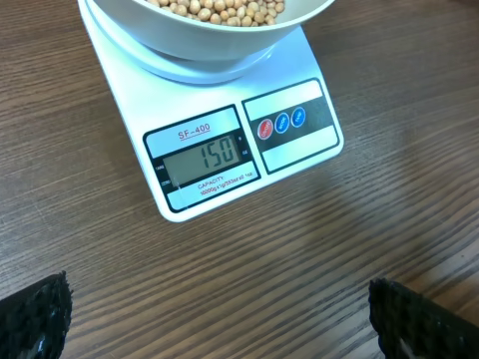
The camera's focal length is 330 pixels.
1. Looking at this picture, how long is the grey display located at 209,158 (centimetres)? A rough figure will do. Just the number.
5
2. Please work out how wide the grey display located at 209,158 is. Report lengths in centimetres. A rough figure will do. Just the number.
2
3. Compute the depth of the scale located at 233,125 in camera coordinates. Report lengths in centimetres. A rough figure will do. Just the number.
22
4. What is the direct line distance between the scale located at 233,125 and the bowl located at 189,39 (centimetres)? A rough figure will do. Just the number.
8
5. Quick one: depth of the grey display located at 209,158 (centimetres)? A rough figure will do. Just the number.
22
